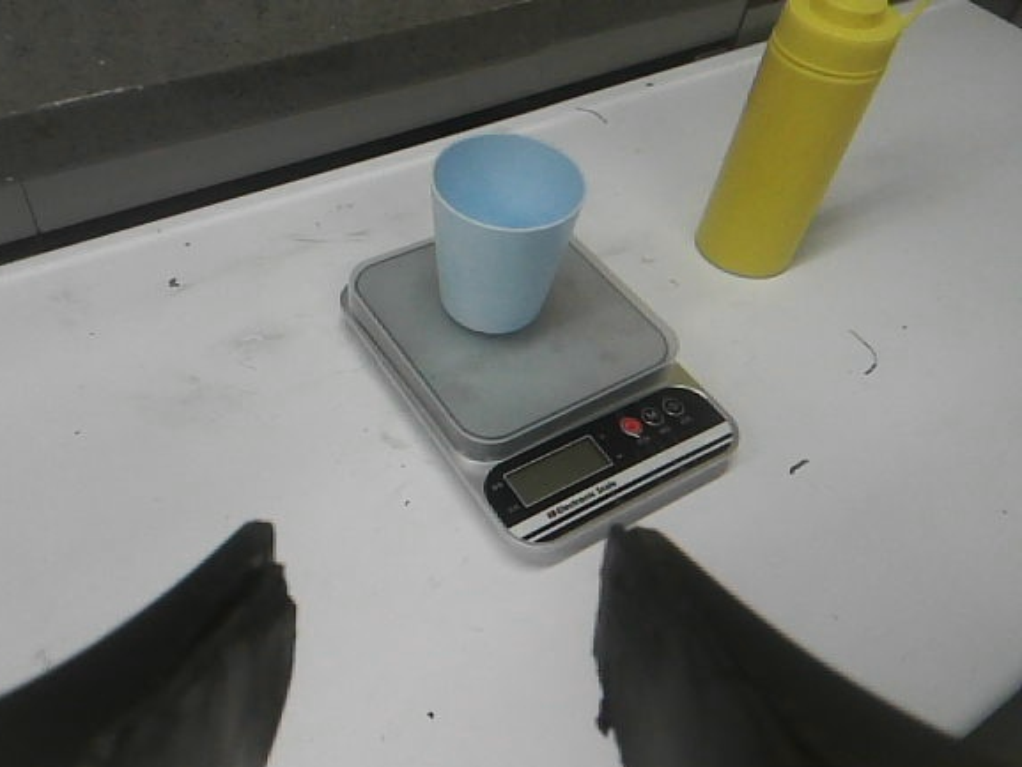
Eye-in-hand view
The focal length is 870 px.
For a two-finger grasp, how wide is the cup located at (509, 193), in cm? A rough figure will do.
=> 6cm
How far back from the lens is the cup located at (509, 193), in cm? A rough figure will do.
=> 45cm
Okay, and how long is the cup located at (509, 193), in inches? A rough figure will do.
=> 4in
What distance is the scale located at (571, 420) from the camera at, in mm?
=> 443mm
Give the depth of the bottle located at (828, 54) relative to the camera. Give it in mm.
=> 445mm
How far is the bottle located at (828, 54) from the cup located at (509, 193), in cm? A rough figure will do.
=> 18cm
